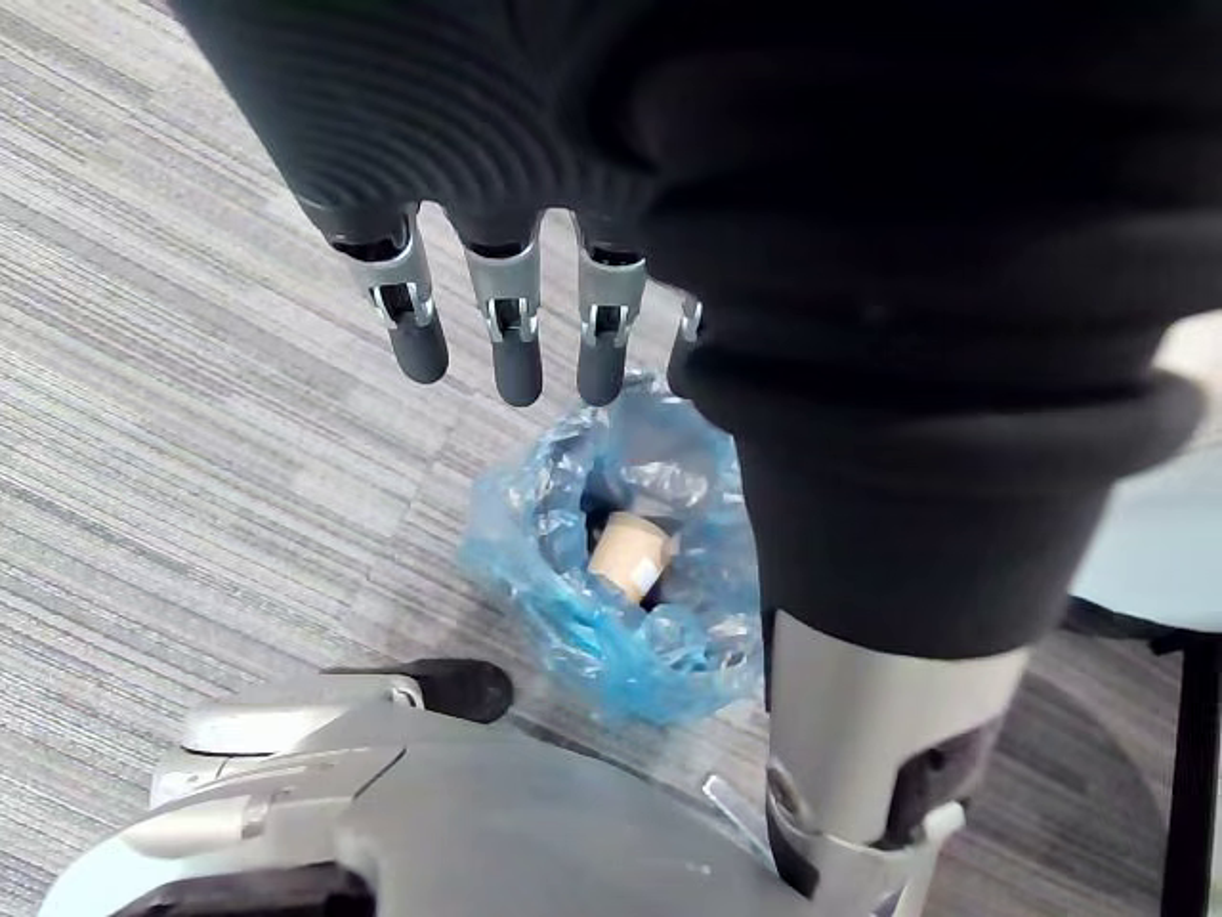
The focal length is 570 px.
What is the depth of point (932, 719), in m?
0.074
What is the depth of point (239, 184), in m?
0.615
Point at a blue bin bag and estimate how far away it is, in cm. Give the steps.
Position in the image: (669, 663)
Edges: (547, 435), (734, 698)
Size in the image = √((734 − 547)² + (698 − 435)²) = 323 px
Real size ≈ 21.0 cm
Depth = focal length × real size / size in the image = 570 × 21.0 / 323 = 37.1 cm
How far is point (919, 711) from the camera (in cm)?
7.3
